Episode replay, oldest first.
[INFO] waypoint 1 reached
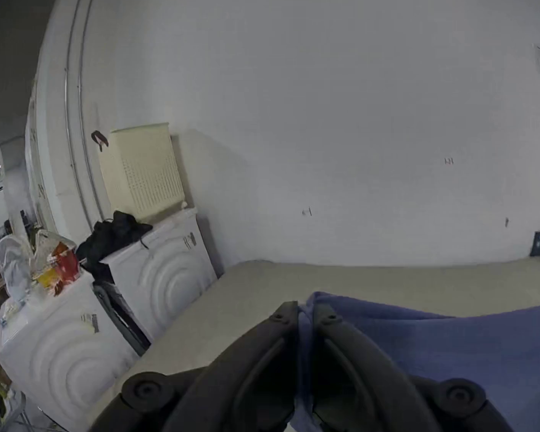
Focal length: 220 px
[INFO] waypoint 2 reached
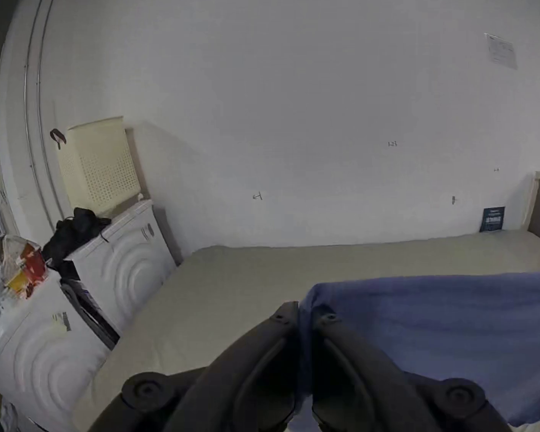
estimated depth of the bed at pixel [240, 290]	84 cm
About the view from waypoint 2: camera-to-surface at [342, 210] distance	95 cm
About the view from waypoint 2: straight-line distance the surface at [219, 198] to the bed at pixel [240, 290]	49 cm
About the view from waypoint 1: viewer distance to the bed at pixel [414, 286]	69 cm
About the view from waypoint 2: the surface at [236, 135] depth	94 cm
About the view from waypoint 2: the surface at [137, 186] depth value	110 cm
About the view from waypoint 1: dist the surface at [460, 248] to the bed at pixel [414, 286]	32 cm
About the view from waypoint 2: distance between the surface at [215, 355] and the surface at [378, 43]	127 cm
